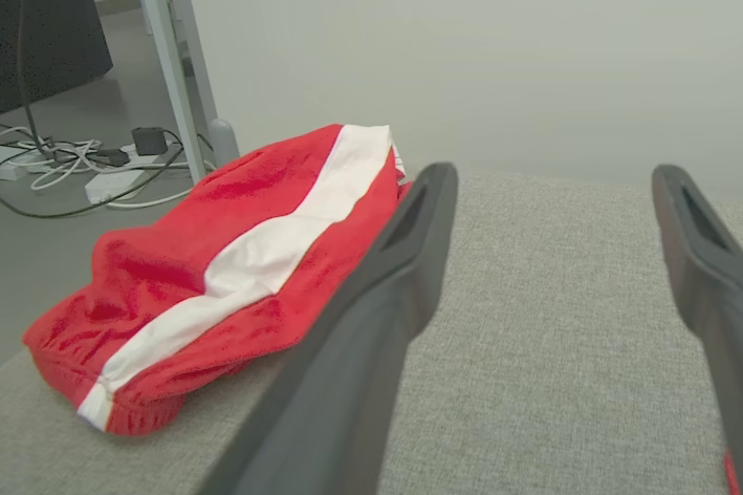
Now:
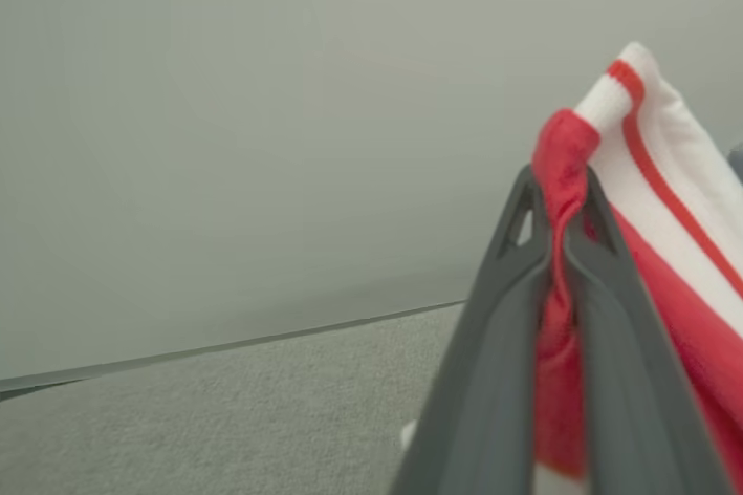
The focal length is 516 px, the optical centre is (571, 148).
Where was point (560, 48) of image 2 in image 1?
[711, 83]
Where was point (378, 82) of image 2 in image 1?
[591, 77]
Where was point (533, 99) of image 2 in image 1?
[684, 113]
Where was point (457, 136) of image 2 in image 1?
[626, 126]
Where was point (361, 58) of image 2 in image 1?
[586, 59]
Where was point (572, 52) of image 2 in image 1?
[718, 88]
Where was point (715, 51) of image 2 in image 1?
out of view
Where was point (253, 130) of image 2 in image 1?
[506, 88]
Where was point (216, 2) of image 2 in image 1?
[520, 8]
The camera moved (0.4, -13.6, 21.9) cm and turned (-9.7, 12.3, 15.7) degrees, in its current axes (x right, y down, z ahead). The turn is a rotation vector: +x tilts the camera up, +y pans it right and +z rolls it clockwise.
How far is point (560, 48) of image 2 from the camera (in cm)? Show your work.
In image 1: (711, 83)
Lens distortion: small
Without the rotation = (711, 83) rotated by (9.7, -12.3, -15.7) degrees = (567, -26)
Shift in y = -26 - 48 = -74 px
Pixels from centre = -26 - 148 = -174 px
Depth = (focal length × move down - pixels from centre × move ahead) / shift = (516 × (-13.6) - (-174) × 21.9) / (-74) = (-7017.6 - (-3810.6)) / (-74) = -3207 / (-74) = 43.3 cm
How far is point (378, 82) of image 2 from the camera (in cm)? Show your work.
In image 1: (591, 77)
Lens distortion: small
Without the rotation = (591, 77) rotated by (9.7, -12.3, -15.7) degrees = (445, -4)
Shift in y = -4 - 82 = -86 px
Pixels from centre = -4 - 148 = -152 px
Depth = (focal length × move down - pixels from centre × move ahead) / shift = (516 × (-13.6) - (-152) × 21.9) / (-86) = (-7017.6 - (-3328.8)) / (-86) = -3688.8 / (-86) = 42.9 cm
